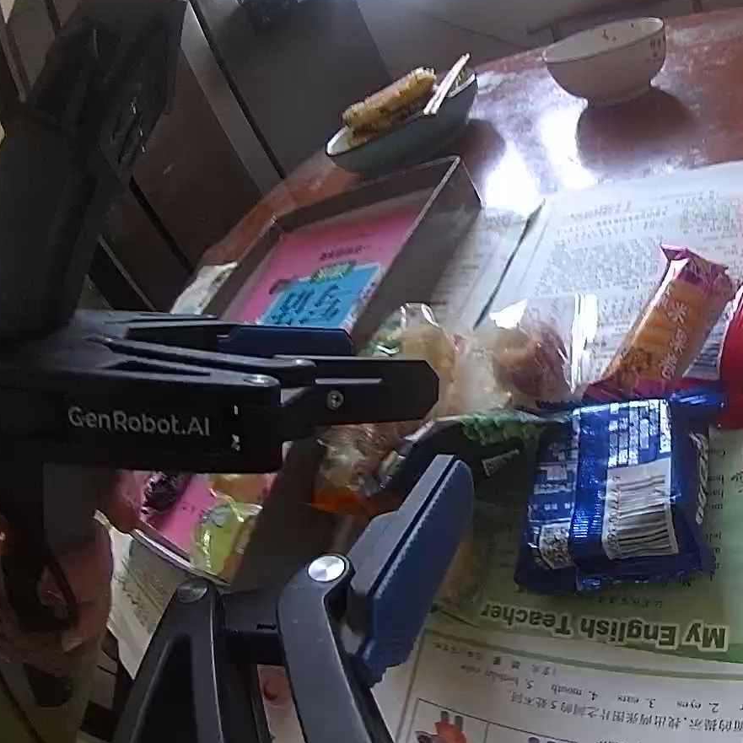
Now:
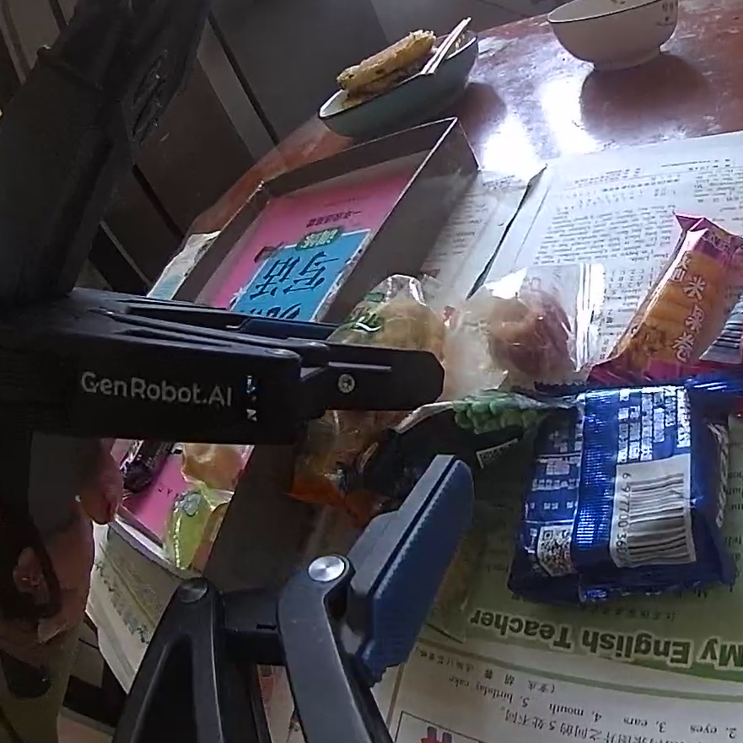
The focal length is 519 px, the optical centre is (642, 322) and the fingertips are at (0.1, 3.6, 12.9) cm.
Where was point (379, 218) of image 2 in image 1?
[389, 253]
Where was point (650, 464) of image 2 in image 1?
[636, 467]
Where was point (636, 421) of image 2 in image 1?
[624, 431]
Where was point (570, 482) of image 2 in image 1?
[567, 486]
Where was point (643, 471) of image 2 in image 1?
[630, 474]
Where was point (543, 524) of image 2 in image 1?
[544, 523]
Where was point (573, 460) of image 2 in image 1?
[570, 466]
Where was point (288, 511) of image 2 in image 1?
[311, 521]
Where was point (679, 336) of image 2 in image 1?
[664, 356]
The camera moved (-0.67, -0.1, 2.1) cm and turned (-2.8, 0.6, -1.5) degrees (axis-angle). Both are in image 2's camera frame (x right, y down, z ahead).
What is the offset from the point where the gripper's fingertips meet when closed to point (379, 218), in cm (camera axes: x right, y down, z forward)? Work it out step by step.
Same point in image 1: (389, 253)
Lens distortion: too large to triangulate
Depth ≈ 29.7 cm
Right of the camera ≈ -16.8 cm
Down from the camera ≈ -6.6 cm
Offset = (right, down, depth) - fingertips = (-16.8, -6.6, 29.7) - (0.1, 3.6, 12.9) = (-16.9, -10.2, 16.8) cm
Would closing now pinch that exact spot? no
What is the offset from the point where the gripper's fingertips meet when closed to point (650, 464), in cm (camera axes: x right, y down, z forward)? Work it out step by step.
Same point in image 1: (636, 467)
Lens distortion: small
Corrected for the turn = (636, 467) rotated by (2.8, -0.6, 1.5) degrees = (627, 440)
Shift in y = 440 - 464 = -24 px
Pixels from centre = 440 - 322 = 118 px
Depth = (focal length × move down - pixels from centre × move ahead) / shift = (519 × (-0.1) - 118 × 2.1) / (-24) = (-51.9 - 247.8) / (-24) = -299.7 / (-24) = 12.5 cm
Right of the camera = (x - centre x) × depth / focal length = (650 - 642) × 12.5 / 519 = 0.2 cm
Down from the camera = (y - centre y) × depth / focal length = (464 - 322) × 12.5 / 519 = 3.4 cm
Offset = (right, down, depth) - fingertips = (0.2, 3.4, 12.5) - (0.1, 3.6, 12.9) = (0.1, -0.2, -0.4) cm
Would closing now pinch that exact spot? yes
